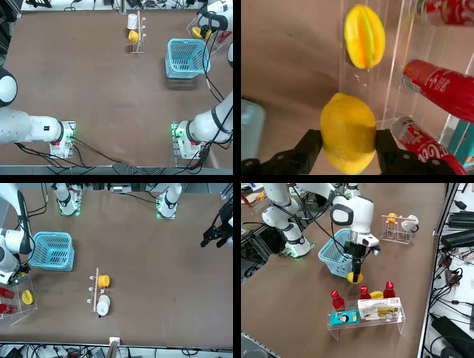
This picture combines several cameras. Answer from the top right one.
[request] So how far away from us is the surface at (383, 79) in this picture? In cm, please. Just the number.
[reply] 33.7
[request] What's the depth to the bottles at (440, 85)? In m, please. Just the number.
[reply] 0.177
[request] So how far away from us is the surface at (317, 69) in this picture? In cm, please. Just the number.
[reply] 27.6
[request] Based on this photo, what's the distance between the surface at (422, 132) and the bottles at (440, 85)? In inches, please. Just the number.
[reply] 4.2
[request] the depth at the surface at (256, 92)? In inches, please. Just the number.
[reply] 10.0
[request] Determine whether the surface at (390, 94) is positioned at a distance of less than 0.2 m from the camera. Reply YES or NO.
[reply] NO
